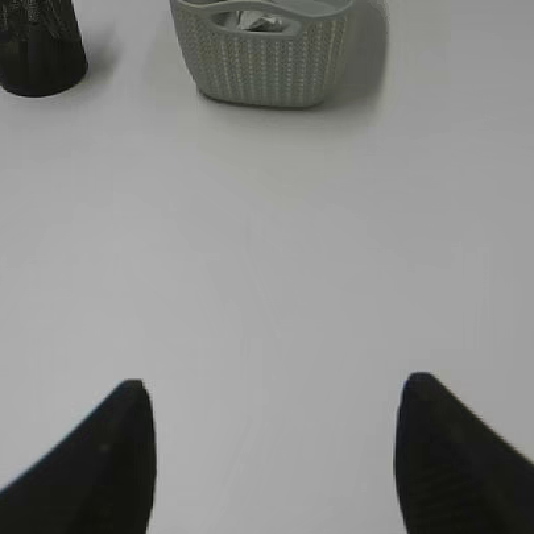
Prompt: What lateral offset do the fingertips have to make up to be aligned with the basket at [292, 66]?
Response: right 1.8cm

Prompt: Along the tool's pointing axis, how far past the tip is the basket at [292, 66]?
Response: about 41.9cm

